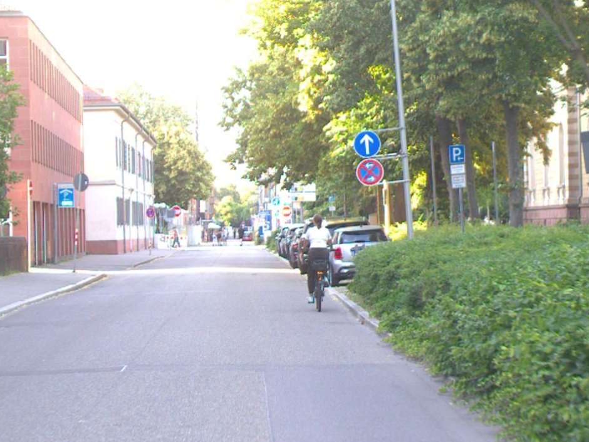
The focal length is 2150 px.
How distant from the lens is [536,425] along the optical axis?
14404 millimetres

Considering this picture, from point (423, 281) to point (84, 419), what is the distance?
16181mm

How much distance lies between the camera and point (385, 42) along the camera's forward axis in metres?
55.6

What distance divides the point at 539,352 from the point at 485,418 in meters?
3.42

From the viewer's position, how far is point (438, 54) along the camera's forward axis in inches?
1995

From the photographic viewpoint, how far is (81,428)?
16388 mm

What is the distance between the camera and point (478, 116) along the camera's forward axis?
189 feet

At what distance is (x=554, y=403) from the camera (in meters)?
13.6

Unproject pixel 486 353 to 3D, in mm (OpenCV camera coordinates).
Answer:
(1498, 1030, 16779)

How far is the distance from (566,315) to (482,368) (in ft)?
14.5

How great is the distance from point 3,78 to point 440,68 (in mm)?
23016

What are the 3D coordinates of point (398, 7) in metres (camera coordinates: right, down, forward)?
(2.63, -5.38, 54.74)

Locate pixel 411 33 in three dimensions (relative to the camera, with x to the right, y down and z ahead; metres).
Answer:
(2.98, -4.74, 54.68)

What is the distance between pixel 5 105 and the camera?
60535 millimetres

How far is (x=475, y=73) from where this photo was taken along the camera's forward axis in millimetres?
47584

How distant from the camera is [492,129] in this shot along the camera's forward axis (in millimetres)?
57522
